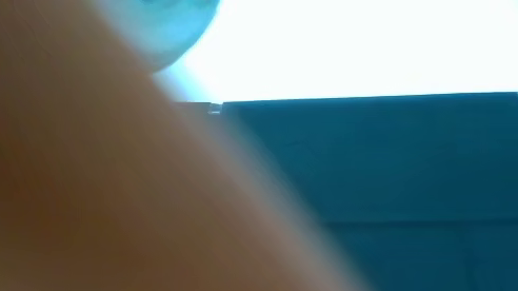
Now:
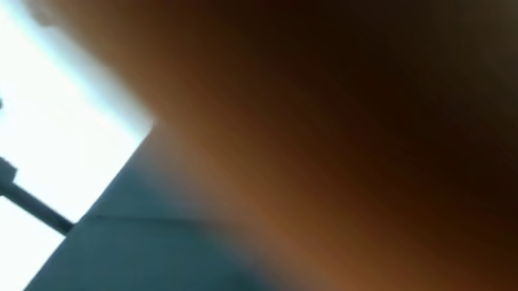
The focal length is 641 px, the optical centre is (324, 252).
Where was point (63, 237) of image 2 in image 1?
out of view
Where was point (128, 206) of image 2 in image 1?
out of view
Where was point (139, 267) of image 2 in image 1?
out of view
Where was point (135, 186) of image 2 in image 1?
out of view
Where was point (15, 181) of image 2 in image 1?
out of view
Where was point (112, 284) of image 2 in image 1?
out of view
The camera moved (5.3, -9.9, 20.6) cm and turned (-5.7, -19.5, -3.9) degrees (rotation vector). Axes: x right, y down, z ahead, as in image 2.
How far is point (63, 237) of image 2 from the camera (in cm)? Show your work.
Match in image 1: out of view, so can't triangulate
Depth by eye: about 72.7 cm
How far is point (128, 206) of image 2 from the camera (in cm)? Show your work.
Match in image 1: out of view, so can't triangulate
Depth by eye: about 73.1 cm
